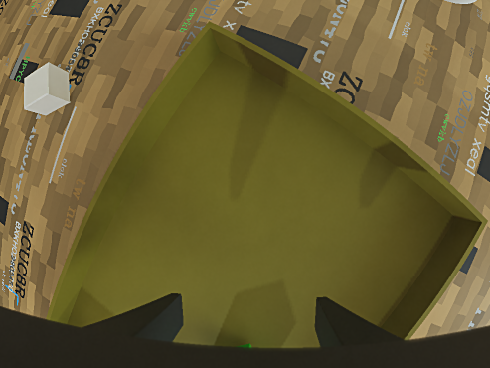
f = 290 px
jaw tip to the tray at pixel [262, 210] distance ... 54 mm
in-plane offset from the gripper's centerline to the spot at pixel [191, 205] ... 33 mm to the left and 48 mm up
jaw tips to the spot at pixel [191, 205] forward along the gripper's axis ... 31 mm
